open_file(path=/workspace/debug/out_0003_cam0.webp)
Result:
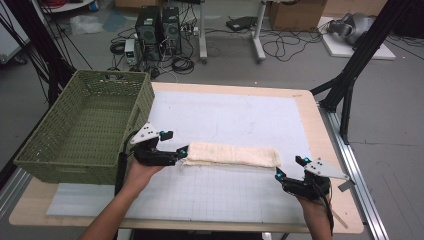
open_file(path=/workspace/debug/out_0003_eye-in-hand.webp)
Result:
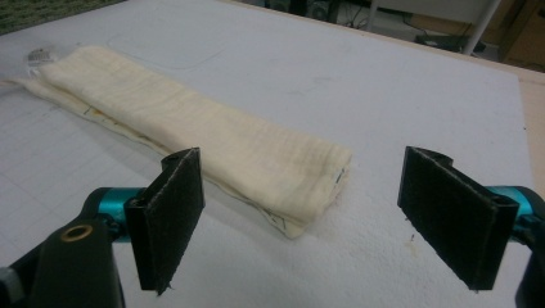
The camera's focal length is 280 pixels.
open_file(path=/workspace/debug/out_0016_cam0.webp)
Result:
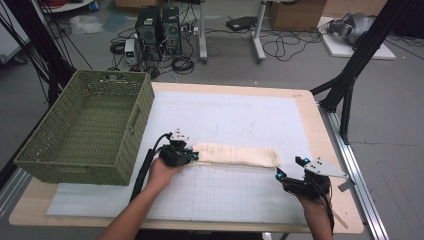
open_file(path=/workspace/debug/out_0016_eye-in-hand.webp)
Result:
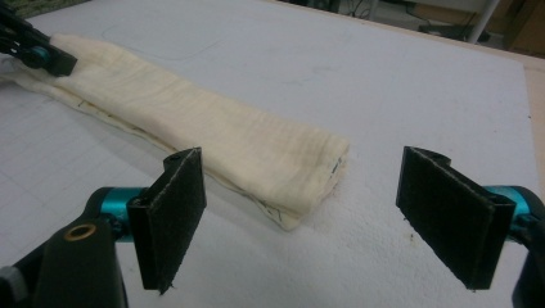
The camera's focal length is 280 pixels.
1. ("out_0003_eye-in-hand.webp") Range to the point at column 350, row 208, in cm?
I'd say 18.6 cm.
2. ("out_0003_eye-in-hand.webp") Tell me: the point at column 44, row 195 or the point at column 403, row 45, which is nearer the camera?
The point at column 44, row 195 is closer.
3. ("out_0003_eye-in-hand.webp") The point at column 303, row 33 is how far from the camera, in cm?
Estimated at 40.4 cm.
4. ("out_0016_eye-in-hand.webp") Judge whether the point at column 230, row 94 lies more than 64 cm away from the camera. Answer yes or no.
no
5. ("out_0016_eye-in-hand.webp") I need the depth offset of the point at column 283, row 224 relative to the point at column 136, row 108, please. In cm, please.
Looks like -3.9 cm.
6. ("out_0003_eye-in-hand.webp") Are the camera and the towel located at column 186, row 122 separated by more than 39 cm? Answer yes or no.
no
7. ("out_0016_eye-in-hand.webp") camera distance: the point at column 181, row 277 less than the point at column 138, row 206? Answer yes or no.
no
